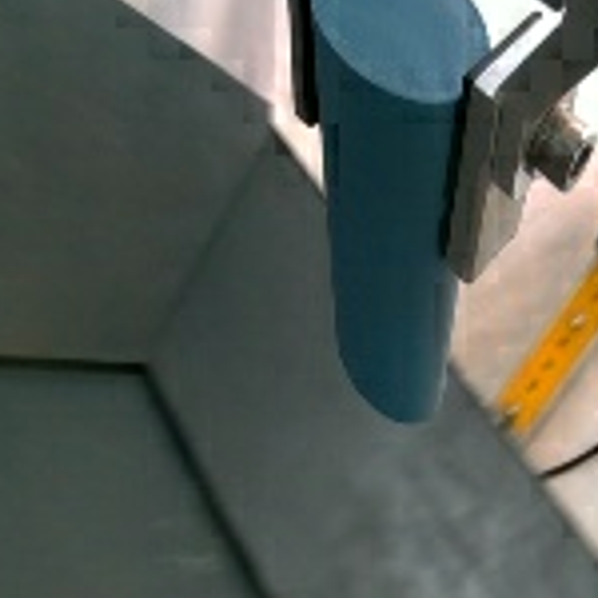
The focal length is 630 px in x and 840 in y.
(1) Tell me which of the point at x=412, y=376 and the point at x=520, y=512 sits nearer to the lens.
Solution: The point at x=412, y=376.
(2) Tell me which of the point at x=584, y=89 and the point at x=328, y=105 sits nearer to the lens.
Solution: The point at x=328, y=105.
(3) Tell me which of the point at x=500, y=69 and the point at x=584, y=552 sits nearer to the lens.
Solution: The point at x=500, y=69.
(4) How far from the camera would you say the point at x=229, y=556 is? (Unit: millimetres)
Solution: Roughly 436 millimetres.
(5) Compute the norm of the vector from the point at x=412, y=376 to the point at x=328, y=105. (Unit: millimetres)
Solution: Roughly 68 millimetres.
(6) Can you measure the point at x=520, y=512 to the point at x=584, y=89? (Unit: millimetres)
Solution: Roughly 299 millimetres.
(7) How far is the point at x=229, y=556 away from the point at x=584, y=552? (Unit: millimetres)
Solution: Roughly 254 millimetres.
